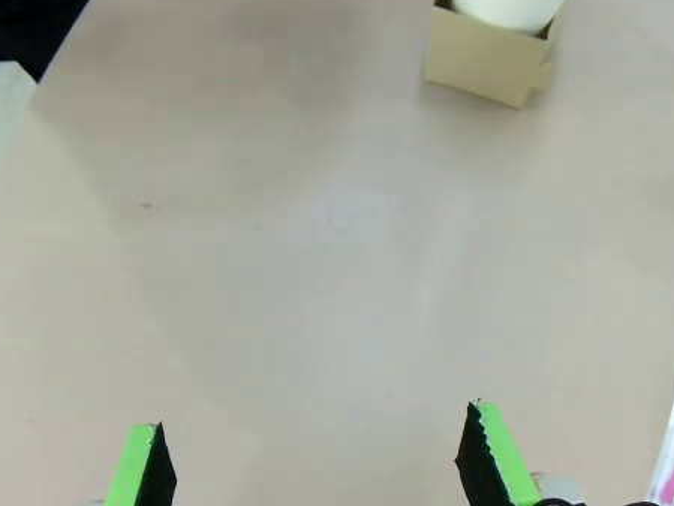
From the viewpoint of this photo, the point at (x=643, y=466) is 335 mm away.
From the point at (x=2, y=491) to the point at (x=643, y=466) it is 508 mm.
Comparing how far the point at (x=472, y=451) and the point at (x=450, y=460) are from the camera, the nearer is the point at (x=472, y=451).
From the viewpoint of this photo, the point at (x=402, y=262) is 387 mm away.
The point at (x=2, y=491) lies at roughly 358 mm from the camera.
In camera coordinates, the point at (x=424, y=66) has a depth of 430 mm.
